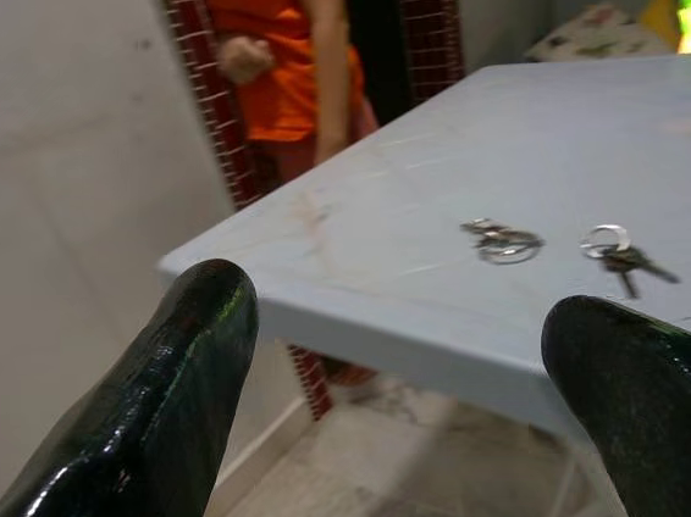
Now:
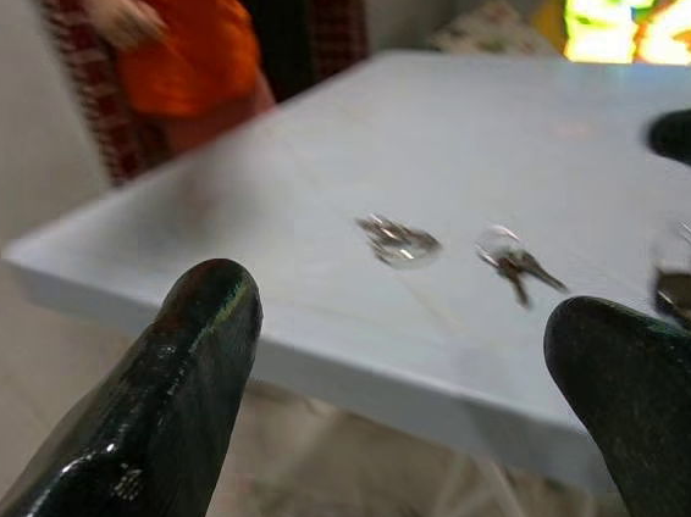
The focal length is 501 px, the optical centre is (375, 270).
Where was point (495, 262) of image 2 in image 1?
[601, 258]
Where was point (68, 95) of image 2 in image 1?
[200, 131]
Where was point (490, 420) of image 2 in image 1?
hidden
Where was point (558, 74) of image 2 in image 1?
[670, 72]
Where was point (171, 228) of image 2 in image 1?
[290, 238]
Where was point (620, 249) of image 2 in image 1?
out of view
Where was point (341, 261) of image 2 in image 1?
[446, 261]
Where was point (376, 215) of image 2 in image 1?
[479, 218]
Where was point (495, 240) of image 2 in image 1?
[601, 238]
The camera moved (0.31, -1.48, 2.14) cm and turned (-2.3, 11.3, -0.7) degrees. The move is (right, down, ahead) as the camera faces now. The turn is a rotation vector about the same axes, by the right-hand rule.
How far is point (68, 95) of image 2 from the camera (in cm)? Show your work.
In image 1: (200, 131)
Lens distortion: small
Corrected for the turn = (200, 131) rotated by (2.3, -11.3, 0.7) degrees = (78, 91)
Disparity in x = 78 - 68 = 10 px
Pixels from centre = 78 - 375 = -297 px
Depth = (focal length * move right - pixels from centre * move ahead) / disparity = (501 * 0.31 - (-297) * 2.14) / 10 = (155.31 - (-635.58)) / 10 = 790.89 / 10 = 79.1 cm
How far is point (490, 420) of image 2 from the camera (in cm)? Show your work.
In image 1: hidden, so can't triangulate
Depth by eye ≈ 25.1 cm
